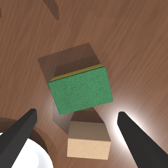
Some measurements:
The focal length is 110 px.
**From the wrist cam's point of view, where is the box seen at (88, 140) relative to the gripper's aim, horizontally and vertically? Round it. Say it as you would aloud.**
One inch right, three inches down.

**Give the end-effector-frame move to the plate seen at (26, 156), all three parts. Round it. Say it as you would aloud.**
Five inches left, seven inches down, four inches forward.

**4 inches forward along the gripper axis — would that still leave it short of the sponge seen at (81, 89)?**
No.

